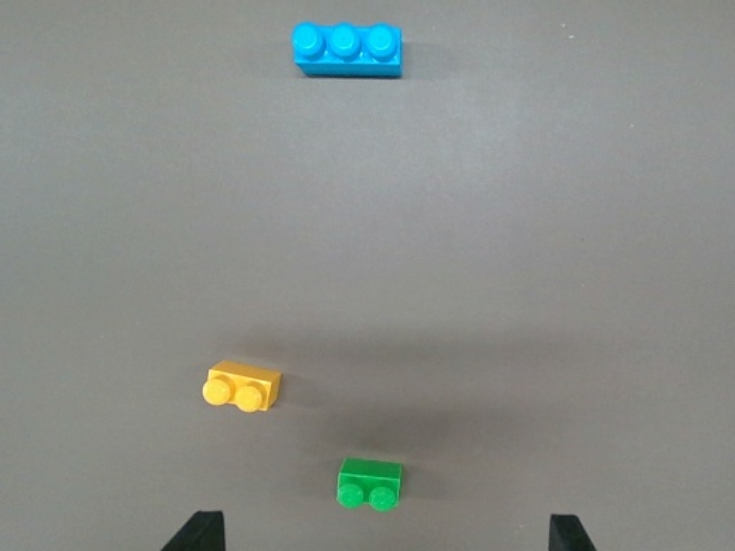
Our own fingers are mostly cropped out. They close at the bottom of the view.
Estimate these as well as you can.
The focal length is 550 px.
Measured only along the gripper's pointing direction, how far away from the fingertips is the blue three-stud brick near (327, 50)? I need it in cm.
33.3 cm
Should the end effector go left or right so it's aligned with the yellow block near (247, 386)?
left
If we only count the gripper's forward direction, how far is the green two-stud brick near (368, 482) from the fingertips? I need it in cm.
37.5 cm
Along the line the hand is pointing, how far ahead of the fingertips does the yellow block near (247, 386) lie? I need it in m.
0.354 m
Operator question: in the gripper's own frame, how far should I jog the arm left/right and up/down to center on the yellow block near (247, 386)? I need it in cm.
15.8 cm to the left and 3.4 cm down
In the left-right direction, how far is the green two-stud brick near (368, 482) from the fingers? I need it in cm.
4.7 cm to the left
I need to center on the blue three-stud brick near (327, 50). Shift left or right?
left
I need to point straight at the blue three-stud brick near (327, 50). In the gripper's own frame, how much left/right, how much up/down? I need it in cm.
7.5 cm to the left and 26.6 cm up
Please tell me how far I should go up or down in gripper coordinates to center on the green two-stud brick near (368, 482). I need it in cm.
13.4 cm down
